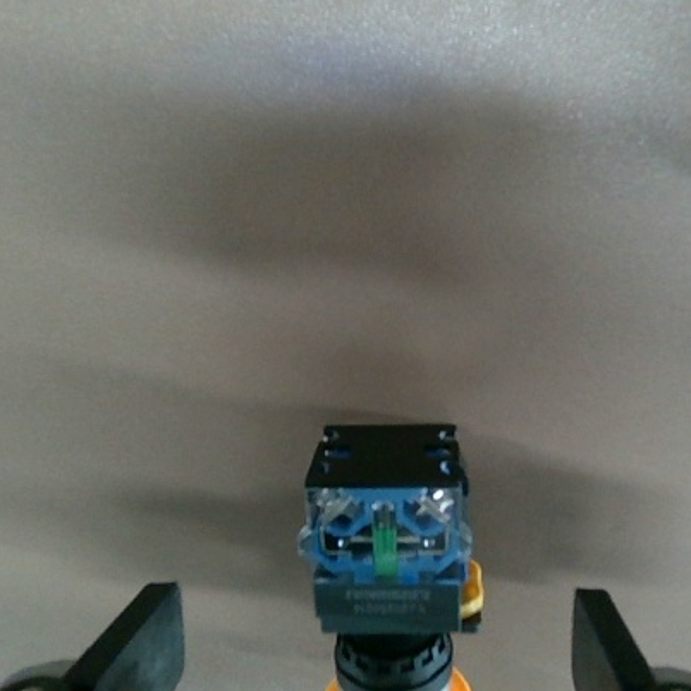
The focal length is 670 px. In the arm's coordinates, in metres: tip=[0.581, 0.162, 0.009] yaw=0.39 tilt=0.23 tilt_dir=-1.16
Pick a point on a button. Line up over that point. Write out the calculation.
Button: at (387, 547)
Where the gripper would land: (383, 602)
Offset right in the picture ≈ 0.002 m
Offset up in the picture ≈ 0.027 m
Picture right, in the arm's axes = (cos(yaw), sin(yaw)) = (cos(0.39), sin(0.39)) = (0.925, 0.380)
Picture up, in the arm's axes = (-sin(yaw), cos(yaw)) = (-0.380, 0.925)
Move = offset right * picture right + offset up * picture up = 0.002 * (0.925, 0.380) + 0.027 * (-0.380, 0.925) = (-0.008, 0.026) m
Goal = tip + move = (0.581, 0.162) + (-0.008, 0.026) = (0.573, 0.188) m
Length of the move = sqrt((-0.008)^2 + 0.026^2) = 0.027 m
Lined up already (within 0.02 m)? 0.027 >= 0.02, so no
